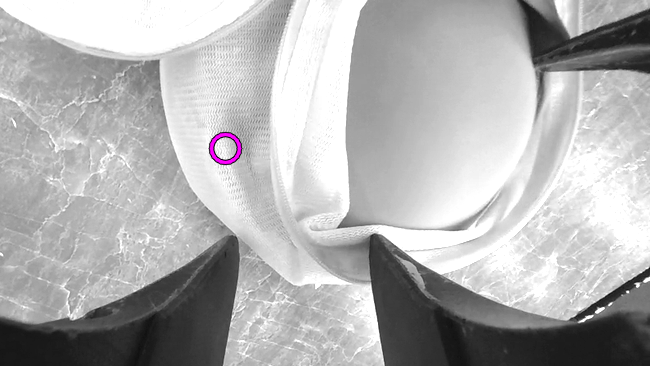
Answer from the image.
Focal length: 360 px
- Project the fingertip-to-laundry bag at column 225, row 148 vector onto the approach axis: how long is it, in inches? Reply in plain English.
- The gripper's remaining advance to be level with the laundry bag at column 225, row 148 is 0.6 in.
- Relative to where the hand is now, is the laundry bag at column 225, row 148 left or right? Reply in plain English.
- In this image, the laundry bag at column 225, row 148 sits on the gripper's left.
